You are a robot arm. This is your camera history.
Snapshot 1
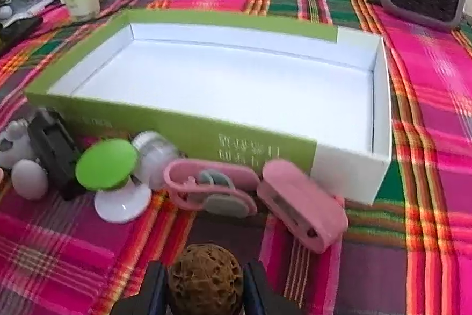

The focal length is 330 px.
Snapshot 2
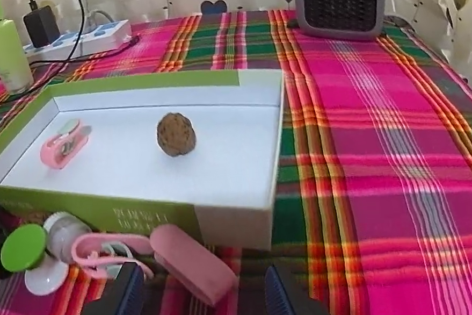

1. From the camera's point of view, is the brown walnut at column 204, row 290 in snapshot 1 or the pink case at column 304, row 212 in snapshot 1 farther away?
The pink case is more distant.
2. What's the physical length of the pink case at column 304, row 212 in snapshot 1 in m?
I make the pink case at column 304, row 212 in snapshot 1 about 0.047 m.
